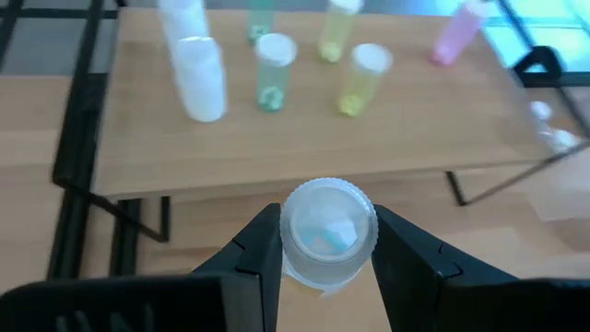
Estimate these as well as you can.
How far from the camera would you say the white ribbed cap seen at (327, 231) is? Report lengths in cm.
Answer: 9.5
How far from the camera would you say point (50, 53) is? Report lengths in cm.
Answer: 140.2
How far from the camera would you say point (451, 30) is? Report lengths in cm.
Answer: 28.5
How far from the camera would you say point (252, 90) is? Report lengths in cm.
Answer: 26.5
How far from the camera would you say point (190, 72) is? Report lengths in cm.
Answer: 19.6
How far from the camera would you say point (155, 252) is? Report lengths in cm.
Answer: 33.2
